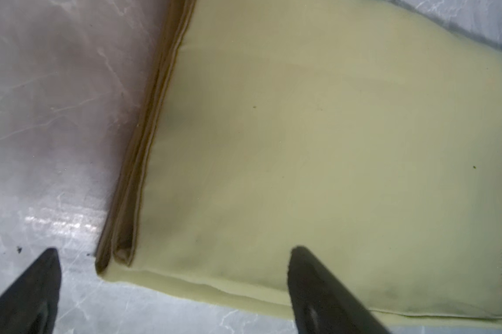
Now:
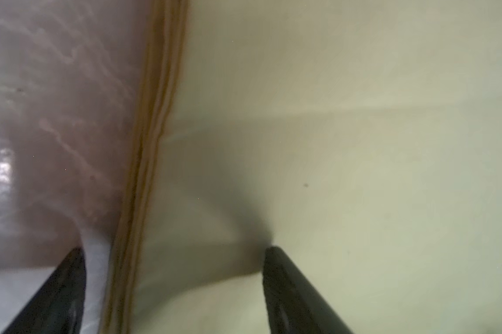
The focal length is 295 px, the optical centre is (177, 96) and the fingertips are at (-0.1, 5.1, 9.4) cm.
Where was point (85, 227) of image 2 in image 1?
[111, 130]
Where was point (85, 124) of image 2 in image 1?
[124, 56]
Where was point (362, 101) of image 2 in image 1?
[285, 56]
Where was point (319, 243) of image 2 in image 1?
[264, 161]
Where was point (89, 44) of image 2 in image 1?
[134, 7]
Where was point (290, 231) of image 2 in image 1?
[246, 143]
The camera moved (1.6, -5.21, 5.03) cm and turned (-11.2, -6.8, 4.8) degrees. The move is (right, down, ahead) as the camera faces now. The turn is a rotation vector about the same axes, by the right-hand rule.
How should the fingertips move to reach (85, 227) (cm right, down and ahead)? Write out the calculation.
Same point in image 1: (111, 130)
Lens distortion: small
Without the rotation = (111, 130) rotated by (11.2, 6.8, -4.8) degrees = (148, 76)
Disparity in y = 76 - 227 = -151 px
Pixels from centre = 76 - 96 = -20 px
Depth = (focal length * move down - pixels from centre * move ahead) / disparity = (295 * (-5.21) - (-20) * 5.03) / (-151) = (-1536.95 - (-100.6)) / (-151) = -1436.35 / (-151) = 9.5 cm
Right of the camera ~ -3.0 cm
Down from the camera ~ 4.0 cm
Offset = (right, down, depth) - fingertips = (-3.0, 4.0, 9.5) - (-0.1, 5.1, 9.4) = (-2.9, -1.1, 0.1) cm
Between the fingers? maybe
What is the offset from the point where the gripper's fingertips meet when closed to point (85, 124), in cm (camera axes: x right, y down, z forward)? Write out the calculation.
Same point in image 1: (124, 56)
Lens distortion: small
Without the rotation = (124, 56) rotated by (11.2, 6.8, -4.8) degrees = (152, -1)
Disparity in y = -1 - 124 = -125 px
Pixels from centre = -1 - 96 = -97 px
Depth = (focal length * move down - pixels from centre * move ahead) / disparity = (295 * (-5.21) - (-97) * 5.03) / (-125) = (-1536.95 - (-487.91)) / (-125) = -1049.04 / (-125) = 8.4 cm
Right of the camera = (x - centre x) * depth / focal length = (85 - 177) * 8.4 / 295 = -2.6 cm
Down from the camera = (y - centre y) * depth / focal length = (124 - 96) * 8.4 / 295 = 0.8 cm
Offset = (right, down, depth) - fingertips = (-2.6, 0.8, 8.4) - (-0.1, 5.1, 9.4) = (-2.5, -4.3, -1.0) cm
Between the fingers? no
